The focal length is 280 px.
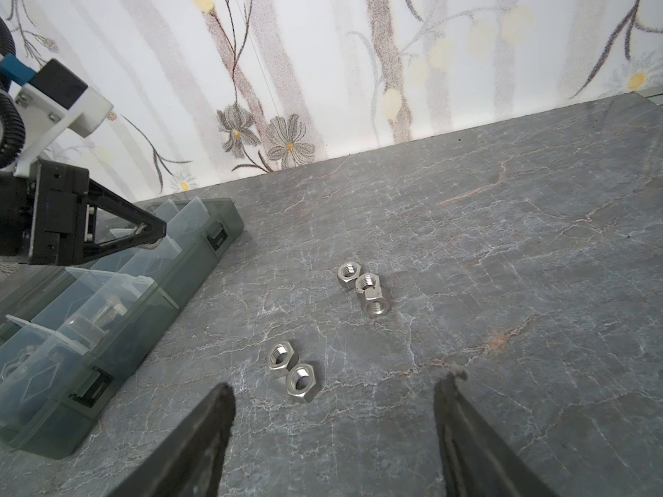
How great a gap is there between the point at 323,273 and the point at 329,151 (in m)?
0.287

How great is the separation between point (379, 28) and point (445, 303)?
1.242ft

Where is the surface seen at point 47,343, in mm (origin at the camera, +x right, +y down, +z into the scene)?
(-286, 89, 278)

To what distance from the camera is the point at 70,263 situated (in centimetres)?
19.4

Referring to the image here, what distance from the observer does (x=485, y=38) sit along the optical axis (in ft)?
1.266

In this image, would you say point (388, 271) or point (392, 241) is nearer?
point (388, 271)

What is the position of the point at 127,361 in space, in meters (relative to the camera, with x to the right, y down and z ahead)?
(-0.208, 0.107, 0.283)

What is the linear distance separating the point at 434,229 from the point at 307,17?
0.353 metres

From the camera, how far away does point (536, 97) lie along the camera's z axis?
16.33 inches

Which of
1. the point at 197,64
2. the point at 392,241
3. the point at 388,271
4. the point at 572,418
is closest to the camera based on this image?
the point at 572,418

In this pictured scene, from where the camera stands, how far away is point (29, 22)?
0.472m

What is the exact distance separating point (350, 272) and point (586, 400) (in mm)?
199

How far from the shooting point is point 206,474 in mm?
90

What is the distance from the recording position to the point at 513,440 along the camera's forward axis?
17.1 centimetres

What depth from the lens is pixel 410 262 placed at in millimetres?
293

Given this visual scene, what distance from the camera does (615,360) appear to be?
0.184 m

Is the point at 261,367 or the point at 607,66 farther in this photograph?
the point at 607,66
